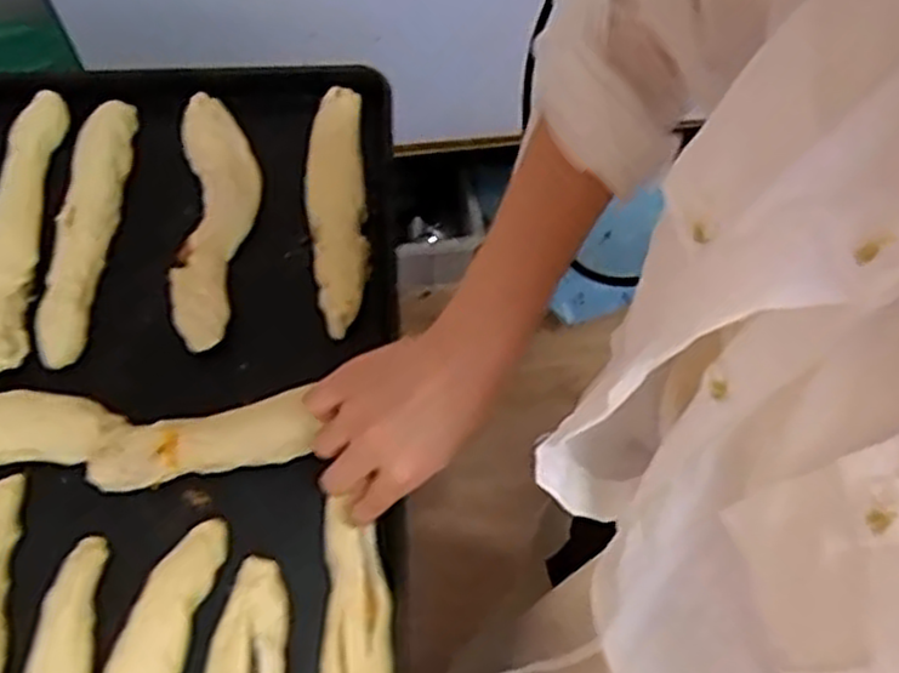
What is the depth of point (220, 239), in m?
0.657
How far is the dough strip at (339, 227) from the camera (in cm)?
66.8
